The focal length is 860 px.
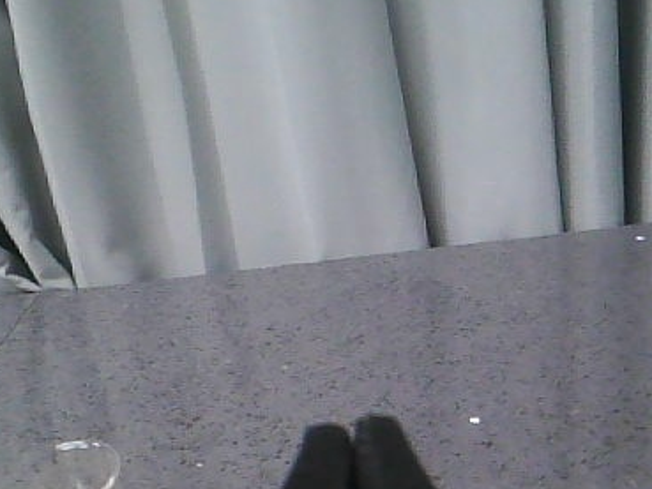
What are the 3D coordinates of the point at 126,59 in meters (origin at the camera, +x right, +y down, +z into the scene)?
(-0.155, -0.144, 0.682)

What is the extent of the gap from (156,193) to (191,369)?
0.640ft

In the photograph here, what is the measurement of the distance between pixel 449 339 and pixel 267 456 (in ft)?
0.50

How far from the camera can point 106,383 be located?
57.5 centimetres

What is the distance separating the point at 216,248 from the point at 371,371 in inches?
9.51

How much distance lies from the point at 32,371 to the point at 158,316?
0.10 meters

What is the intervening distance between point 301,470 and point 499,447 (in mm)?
378

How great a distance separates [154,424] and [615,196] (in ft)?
1.34

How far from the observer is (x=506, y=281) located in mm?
630

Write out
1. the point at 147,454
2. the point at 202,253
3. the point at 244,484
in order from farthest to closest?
1. the point at 202,253
2. the point at 147,454
3. the point at 244,484

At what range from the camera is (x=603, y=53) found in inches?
25.42

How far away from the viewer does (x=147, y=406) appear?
0.54m

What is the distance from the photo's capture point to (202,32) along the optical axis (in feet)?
2.23

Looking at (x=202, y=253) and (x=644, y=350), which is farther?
(x=202, y=253)

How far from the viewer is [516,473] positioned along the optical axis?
17.02 inches

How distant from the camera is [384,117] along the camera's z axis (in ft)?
2.19

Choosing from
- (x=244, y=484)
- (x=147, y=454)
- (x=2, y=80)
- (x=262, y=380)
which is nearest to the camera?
(x=244, y=484)

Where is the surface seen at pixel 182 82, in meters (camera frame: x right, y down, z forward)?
(-0.113, -0.129, 0.693)

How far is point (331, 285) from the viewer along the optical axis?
2.183ft

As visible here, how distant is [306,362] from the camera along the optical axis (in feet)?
1.85

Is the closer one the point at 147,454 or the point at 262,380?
the point at 147,454

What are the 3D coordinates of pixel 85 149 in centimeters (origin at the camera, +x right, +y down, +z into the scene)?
(-18.6, -7.4, 68.1)

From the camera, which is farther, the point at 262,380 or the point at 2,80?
the point at 2,80
